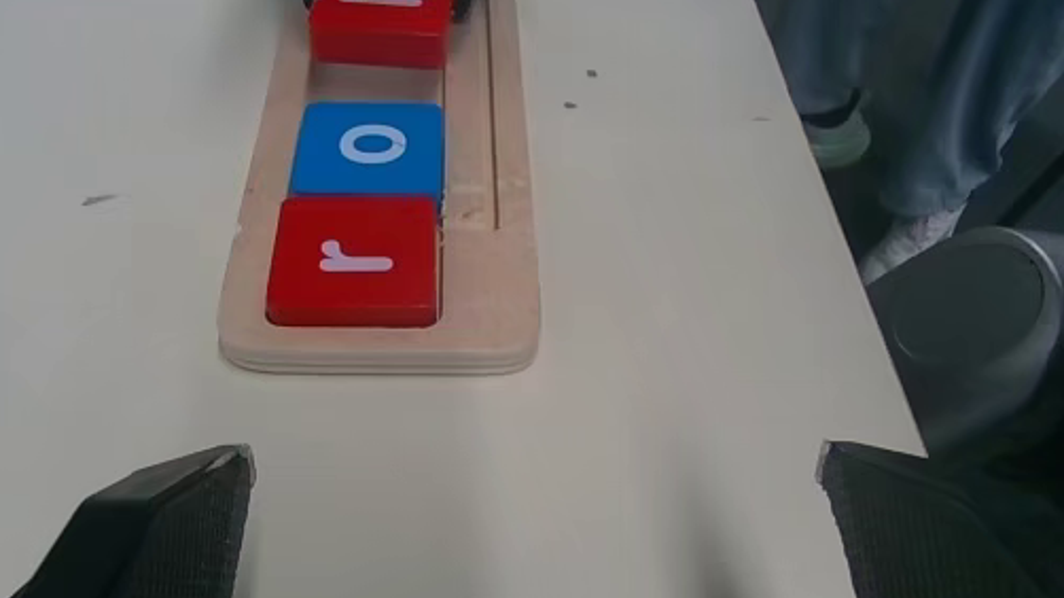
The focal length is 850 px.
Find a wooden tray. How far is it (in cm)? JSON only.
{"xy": [486, 327], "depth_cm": 17.8}
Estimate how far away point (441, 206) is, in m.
0.194
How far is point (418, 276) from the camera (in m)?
0.177
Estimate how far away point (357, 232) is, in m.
0.183
